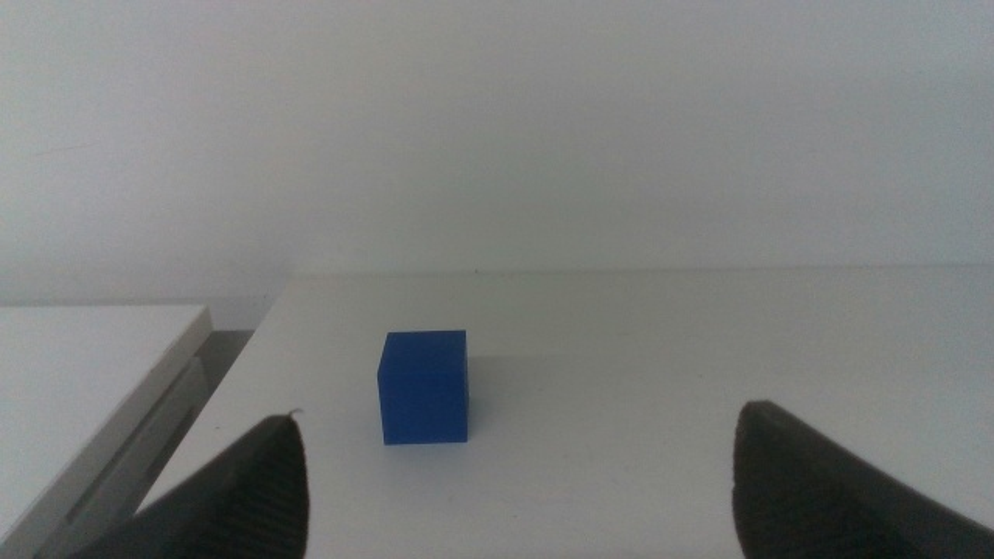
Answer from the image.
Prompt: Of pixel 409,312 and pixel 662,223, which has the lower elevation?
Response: pixel 409,312

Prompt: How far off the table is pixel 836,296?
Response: 0.0 centimetres

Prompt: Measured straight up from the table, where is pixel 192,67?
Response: 18.5 centimetres

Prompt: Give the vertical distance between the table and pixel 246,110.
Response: 15.0 centimetres

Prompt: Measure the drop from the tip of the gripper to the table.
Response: 19.5 centimetres

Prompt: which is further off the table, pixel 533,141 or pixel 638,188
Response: pixel 533,141

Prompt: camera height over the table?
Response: 27.5 centimetres

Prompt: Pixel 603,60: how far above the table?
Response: 18.5 centimetres

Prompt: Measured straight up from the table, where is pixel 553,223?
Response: 4.7 centimetres

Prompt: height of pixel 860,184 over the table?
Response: 7.7 centimetres

